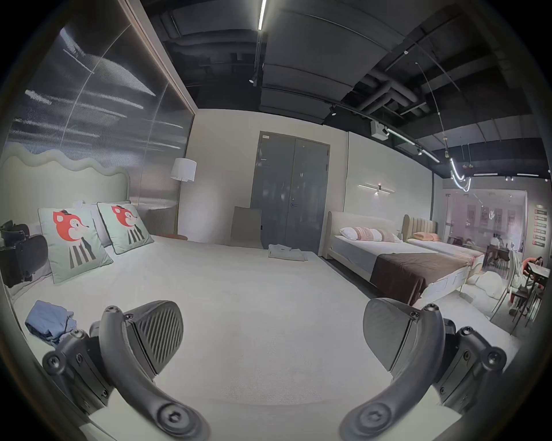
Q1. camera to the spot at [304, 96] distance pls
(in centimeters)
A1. 213.3

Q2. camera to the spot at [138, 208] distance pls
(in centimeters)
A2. 153.2

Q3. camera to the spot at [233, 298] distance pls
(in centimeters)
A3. 61.3

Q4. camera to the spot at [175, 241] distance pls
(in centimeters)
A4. 126.7

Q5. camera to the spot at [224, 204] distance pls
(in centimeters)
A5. 286.7

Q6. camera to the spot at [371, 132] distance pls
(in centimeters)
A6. 313.3

